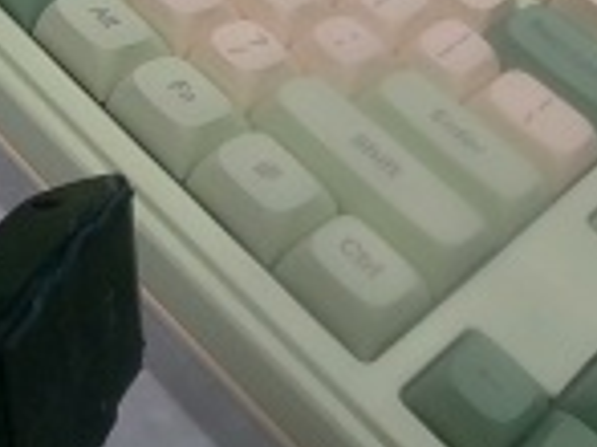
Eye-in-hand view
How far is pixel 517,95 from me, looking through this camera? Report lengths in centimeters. 18.0 cm
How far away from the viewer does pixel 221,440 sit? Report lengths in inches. 6.1 in
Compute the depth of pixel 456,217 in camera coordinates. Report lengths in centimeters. 15.7 cm
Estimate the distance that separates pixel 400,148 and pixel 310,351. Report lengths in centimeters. 4.5 cm
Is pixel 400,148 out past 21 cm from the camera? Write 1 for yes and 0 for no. 0
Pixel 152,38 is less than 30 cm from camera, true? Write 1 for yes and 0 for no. 1
